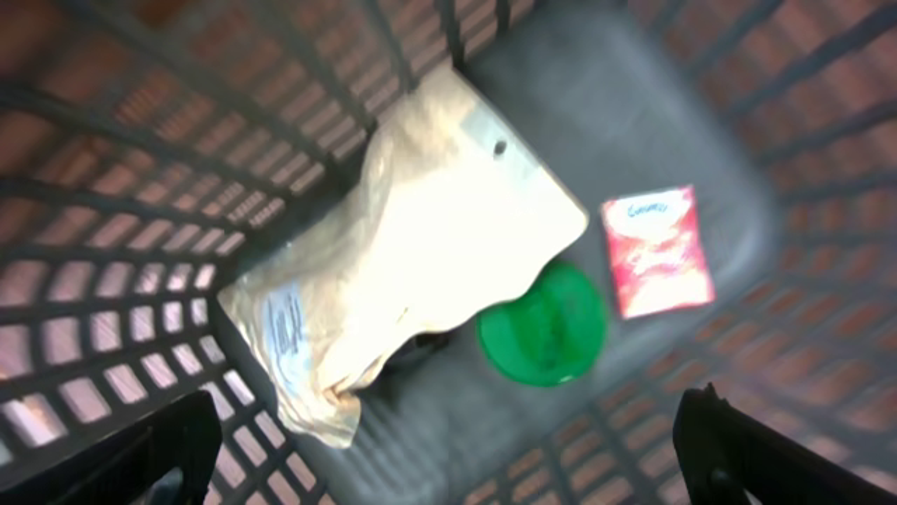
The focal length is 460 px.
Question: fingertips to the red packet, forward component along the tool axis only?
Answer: 6.8 in

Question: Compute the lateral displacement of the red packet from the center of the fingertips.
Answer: right: 5.0 in

